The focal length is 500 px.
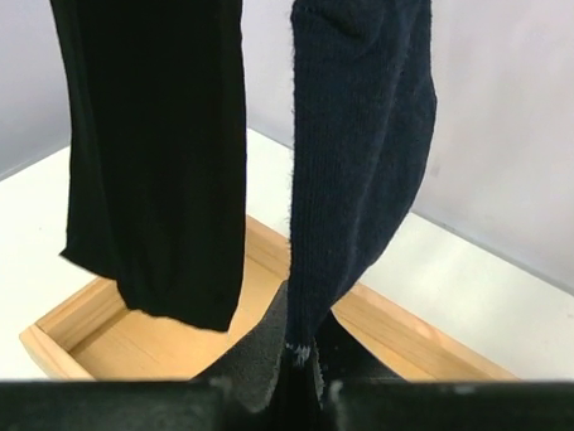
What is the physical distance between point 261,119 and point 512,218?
37.3 centimetres

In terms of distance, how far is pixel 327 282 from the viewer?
0.311 feet

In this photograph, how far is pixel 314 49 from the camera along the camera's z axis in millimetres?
82

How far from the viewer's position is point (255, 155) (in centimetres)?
69.4

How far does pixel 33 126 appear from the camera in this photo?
71.6 cm

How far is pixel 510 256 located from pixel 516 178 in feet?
0.368

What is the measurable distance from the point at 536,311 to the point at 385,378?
527 millimetres

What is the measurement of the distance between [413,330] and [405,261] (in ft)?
0.459

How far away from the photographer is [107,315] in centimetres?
47.9

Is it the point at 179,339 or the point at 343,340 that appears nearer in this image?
the point at 343,340

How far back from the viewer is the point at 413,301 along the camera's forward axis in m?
0.531

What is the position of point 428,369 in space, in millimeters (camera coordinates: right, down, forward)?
(134, 146, 458)

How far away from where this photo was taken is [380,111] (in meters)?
0.094

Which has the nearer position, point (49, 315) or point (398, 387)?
point (398, 387)

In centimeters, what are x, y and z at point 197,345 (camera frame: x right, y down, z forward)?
(-8.6, 12.5, 47.3)

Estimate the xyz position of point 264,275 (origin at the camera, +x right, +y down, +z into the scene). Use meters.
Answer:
(-0.024, 0.065, 0.538)

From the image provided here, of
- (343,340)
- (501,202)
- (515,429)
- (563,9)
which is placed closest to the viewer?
(515,429)

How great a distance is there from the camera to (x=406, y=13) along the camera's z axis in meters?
0.096

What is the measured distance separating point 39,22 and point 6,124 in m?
0.144

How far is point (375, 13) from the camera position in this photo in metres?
0.088

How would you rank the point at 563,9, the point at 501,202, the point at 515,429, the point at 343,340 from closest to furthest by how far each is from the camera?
the point at 515,429, the point at 343,340, the point at 563,9, the point at 501,202

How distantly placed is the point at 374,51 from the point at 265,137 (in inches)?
25.29

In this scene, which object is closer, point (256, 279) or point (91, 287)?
point (91, 287)
